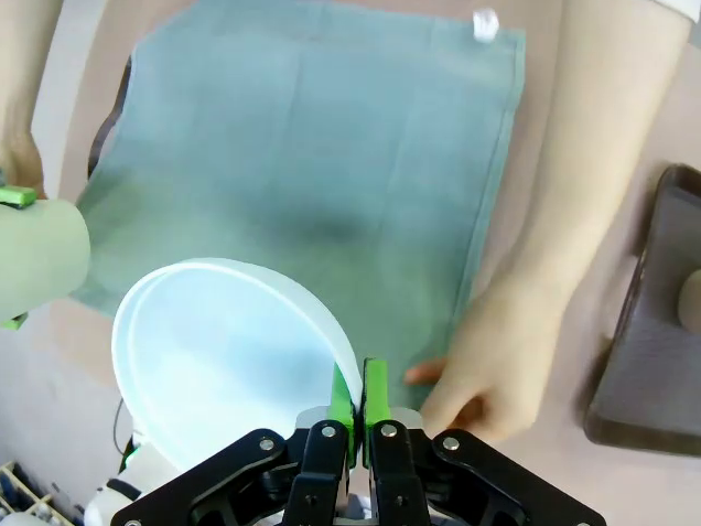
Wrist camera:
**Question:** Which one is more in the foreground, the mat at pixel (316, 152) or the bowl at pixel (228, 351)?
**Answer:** the bowl

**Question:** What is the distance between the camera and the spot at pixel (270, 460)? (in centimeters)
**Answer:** 9.3 cm

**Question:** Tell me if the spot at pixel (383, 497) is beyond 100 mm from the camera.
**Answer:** nope

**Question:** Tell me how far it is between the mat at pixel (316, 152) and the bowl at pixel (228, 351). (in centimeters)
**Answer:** 24.0 cm

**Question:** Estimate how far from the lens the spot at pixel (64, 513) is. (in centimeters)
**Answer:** 207.6 cm

